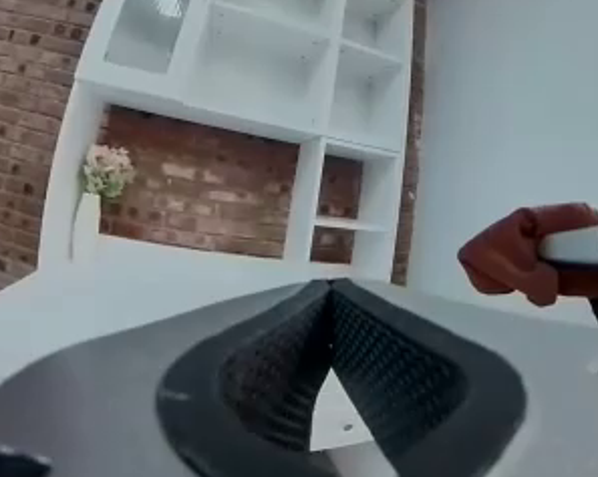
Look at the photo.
Q: What distance is pixel 383,166 from the camera at? A rough figure will do.
A: 41 in
Q: Am I right that pixel 361,377 is closer to the camera than pixel 441,288, or not?
A: Yes
Q: Calculate the distance from pixel 383,166 to pixel 188,204. A rough figure will do.
A: 28 in
Q: distance pixel 441,288 and pixel 246,155
A rough figure will do.
A: 38 in
Q: Estimate the camera's range to pixel 246,155. A rough figure will do.
A: 44 in
Q: Could you estimate how far pixel 188,204 is from the camera? A rough figure will do.
A: 43 in
